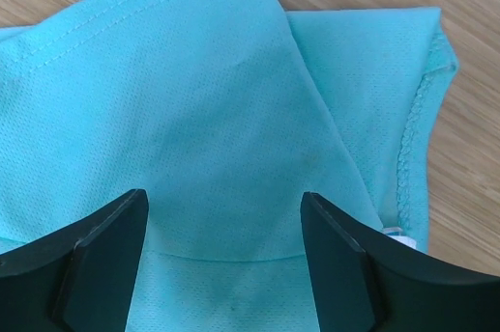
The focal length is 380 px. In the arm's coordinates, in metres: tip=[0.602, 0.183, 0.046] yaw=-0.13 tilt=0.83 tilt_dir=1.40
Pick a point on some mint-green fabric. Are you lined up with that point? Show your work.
Mint-green fabric: at (176, 86)
Going straight down, the gripper lands at: (221, 195)
Offset right in the image ≈ -0.019 m
Offset up in the image ≈ 0.046 m
Image right, in the arm's axes = (cos(yaw), sin(yaw)) = (cos(-0.13), sin(-0.13)) = (0.992, -0.130)
Image up, in the arm's axes = (-sin(yaw), cos(yaw)) = (0.130, 0.992)
Move = offset right · image right + offset up · image up = -0.019 · (0.992, -0.130) + 0.046 · (0.130, 0.992) = (-0.013, 0.048) m
Target = tip + move = (0.602, 0.183) + (-0.013, 0.048) = (0.589, 0.231) m
Distance to move = √((-0.013)² + 0.048²) = 0.050 m
Lined up (within 0.02 m)? 0.050 ≥ 0.02, so no
